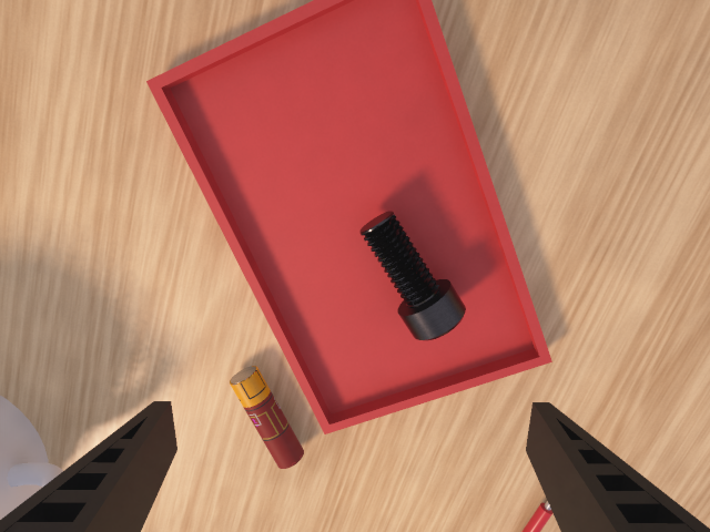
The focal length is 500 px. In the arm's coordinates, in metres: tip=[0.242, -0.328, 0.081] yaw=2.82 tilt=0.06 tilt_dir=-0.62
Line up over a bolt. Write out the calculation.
Bolt: pixel (414, 280)
Going straight down, the gripper lands at: (368, 256)
Gap right in the image ≈ 0.018 m
Gap up in the image ≈ -0.003 m
Image right, in the arm's axes = (cos(yaw), sin(yaw)) = (cos(2.82), sin(2.82)) = (-0.949, 0.316)
Image up, in the arm's axes = (-sin(yaw), cos(yaw)) = (-0.316, -0.949)
Move = gap right × image right + gap up × image up = 0.018 × (-0.949, 0.316) + (-0.003) × (-0.316, -0.949) = (-0.016, 0.009) m
New position = tip + move = (0.242, -0.328) + (-0.016, 0.009) = (0.226, -0.319) m
Length of the move = √((-0.016)² + 0.009²) = 0.018 m
Lined up before moving (within 0.02 m)? 0.018 < 0.02, so yes
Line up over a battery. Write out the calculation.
Battery: pixel (266, 417)
Going straight down, the gripper lands at: (368, 256)
Gap right in the image ≈ -0.046 m
Gap up in the image ≈ -0.075 m
Image right, in the arm's axes = (cos(yaw), sin(yaw)) = (cos(2.82), sin(2.82)) = (-0.949, 0.316)
Image up, in the arm's axes = (-sin(yaw), cos(yaw)) = (-0.316, -0.949)
Move = gap right × image right + gap up × image up = -0.046 × (-0.949, 0.316) + (-0.075) × (-0.316, -0.949) = (0.067, 0.057) m
New position = tip + move = (0.242, -0.328) + (0.067, 0.057) = (0.309, -0.271) m
Length of the move = √(0.067² + 0.057²) = 0.088 m
Lined up before moving (within 0.02 m)? 0.088 ≥ 0.02, so no
